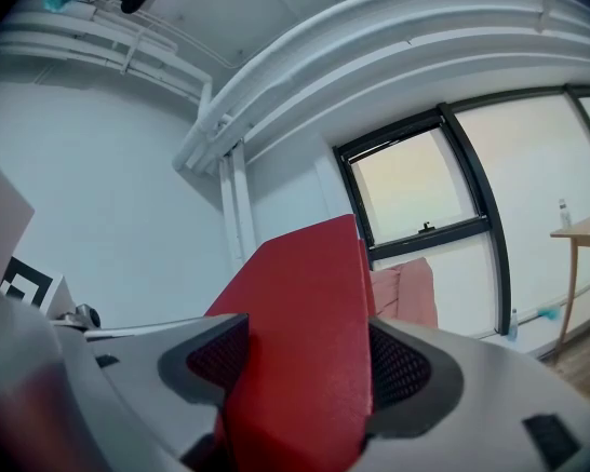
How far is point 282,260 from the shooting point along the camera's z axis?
14.3cm

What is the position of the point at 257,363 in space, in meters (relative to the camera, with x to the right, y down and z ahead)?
(-0.021, 0.069, 0.074)

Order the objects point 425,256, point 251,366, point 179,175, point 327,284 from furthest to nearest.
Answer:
point 179,175, point 425,256, point 327,284, point 251,366

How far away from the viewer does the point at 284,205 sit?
1.15m

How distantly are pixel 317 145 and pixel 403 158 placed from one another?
626 millimetres

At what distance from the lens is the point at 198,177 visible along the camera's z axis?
4.497 feet

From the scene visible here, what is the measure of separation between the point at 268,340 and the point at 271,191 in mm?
1223

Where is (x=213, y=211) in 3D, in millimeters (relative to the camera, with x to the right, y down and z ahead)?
(-766, -233, 1435)

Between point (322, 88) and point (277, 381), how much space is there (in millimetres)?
1306

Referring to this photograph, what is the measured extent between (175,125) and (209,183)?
0.70 m

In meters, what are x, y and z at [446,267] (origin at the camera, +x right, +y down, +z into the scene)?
(0.971, 0.201, 0.784)

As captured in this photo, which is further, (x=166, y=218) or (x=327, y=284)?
(x=166, y=218)

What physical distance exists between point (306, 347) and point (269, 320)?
0.112 feet

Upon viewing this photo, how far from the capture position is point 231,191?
120.8cm

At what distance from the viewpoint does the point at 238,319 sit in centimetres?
8.0

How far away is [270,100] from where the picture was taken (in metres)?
0.83

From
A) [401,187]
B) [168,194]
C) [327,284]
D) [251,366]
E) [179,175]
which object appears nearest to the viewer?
[251,366]

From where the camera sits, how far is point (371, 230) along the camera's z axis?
3.535 ft

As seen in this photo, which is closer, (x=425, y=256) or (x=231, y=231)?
(x=425, y=256)

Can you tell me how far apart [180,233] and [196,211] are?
0.836 ft

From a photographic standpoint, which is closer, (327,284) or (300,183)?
(327,284)

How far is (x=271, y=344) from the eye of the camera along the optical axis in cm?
8.2

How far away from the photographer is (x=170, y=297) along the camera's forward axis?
0.92m
